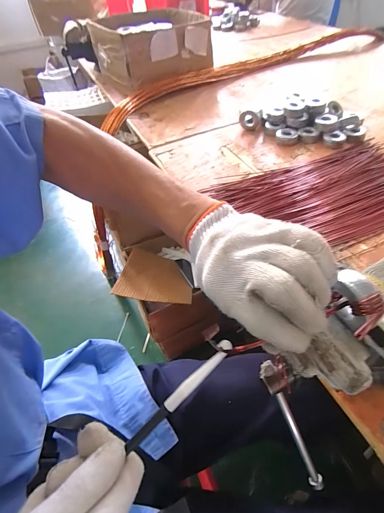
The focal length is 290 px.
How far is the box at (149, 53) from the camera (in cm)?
99.2
